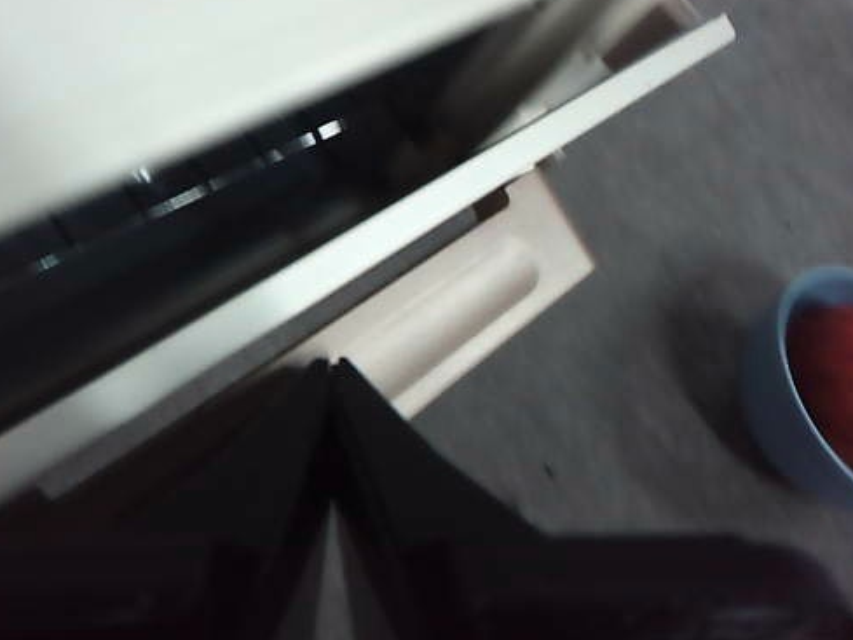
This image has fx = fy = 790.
With the gripper at the image centre, which of its sides is more likely to bump the apple, left or right?
right
A puck slides from the apple horizontally toward the right border of the image. Will it go over the image's central vertical line?
no
Would the NumPy slice img[:, img.shape[1] // 2:] include the part of the bowl at (782, 426)?
yes
